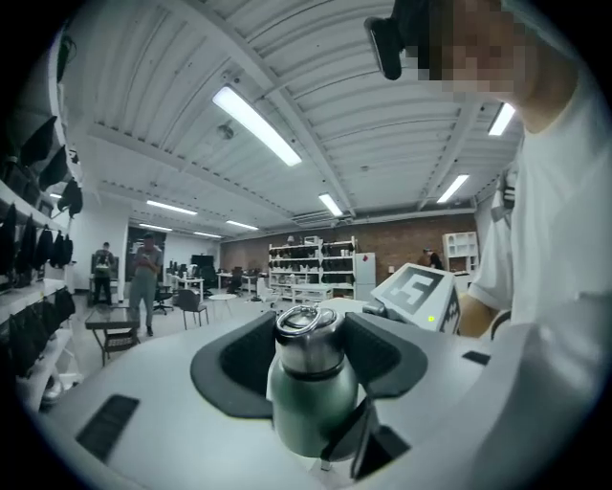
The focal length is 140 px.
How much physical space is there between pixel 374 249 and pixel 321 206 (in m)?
1.970

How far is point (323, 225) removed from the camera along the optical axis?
4643mm

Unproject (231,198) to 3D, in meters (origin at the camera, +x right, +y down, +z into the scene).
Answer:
(-1.918, -1.152, 3.297)

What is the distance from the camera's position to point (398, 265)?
11.955ft

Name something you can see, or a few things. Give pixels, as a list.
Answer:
- steel lid [309,338]

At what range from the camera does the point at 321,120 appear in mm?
1448

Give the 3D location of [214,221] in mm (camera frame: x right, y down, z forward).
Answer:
(-3252, -793, 4482)

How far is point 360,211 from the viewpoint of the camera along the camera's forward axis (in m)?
4.100

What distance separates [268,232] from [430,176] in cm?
500.5

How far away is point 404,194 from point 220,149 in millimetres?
4118

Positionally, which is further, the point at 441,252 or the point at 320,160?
the point at 441,252

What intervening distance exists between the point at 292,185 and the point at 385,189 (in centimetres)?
218.0

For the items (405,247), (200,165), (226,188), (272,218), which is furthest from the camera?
(272,218)

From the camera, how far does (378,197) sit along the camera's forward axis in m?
3.491

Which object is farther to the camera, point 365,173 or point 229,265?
point 229,265

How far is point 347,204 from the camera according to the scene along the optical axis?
11.032 ft

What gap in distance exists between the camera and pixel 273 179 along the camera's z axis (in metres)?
2.733

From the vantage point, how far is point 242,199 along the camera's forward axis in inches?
134.62
